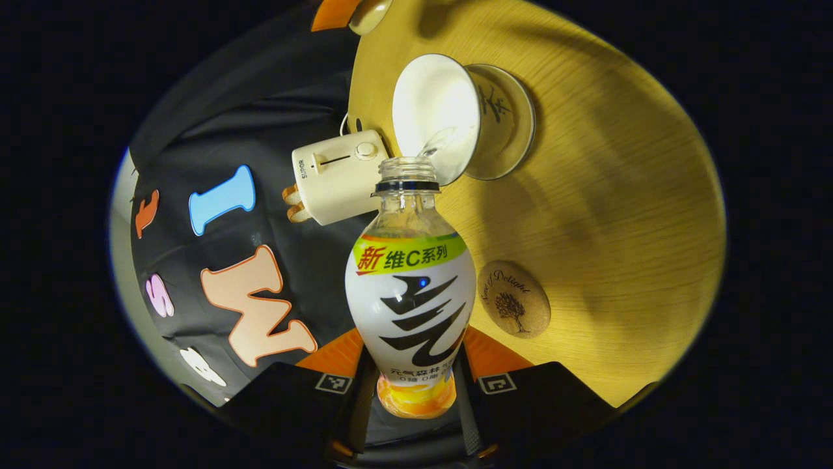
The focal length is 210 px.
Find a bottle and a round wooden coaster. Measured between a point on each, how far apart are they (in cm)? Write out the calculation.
Bottle: at (409, 274), depth: about 7.4 cm
Round wooden coaster: at (510, 292), depth: about 17.5 cm
Difference across the image: about 10.0 cm
Depth difference = 17.5 - 7.4 = 10.1 cm
Distance = sqrt(difference across the image^2 + depth difference^2) = sqrt(10.0^2 + 10.1^2) = 14.2 cm
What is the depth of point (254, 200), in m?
0.50
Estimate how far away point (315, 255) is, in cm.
57.3
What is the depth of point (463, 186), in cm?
19.7
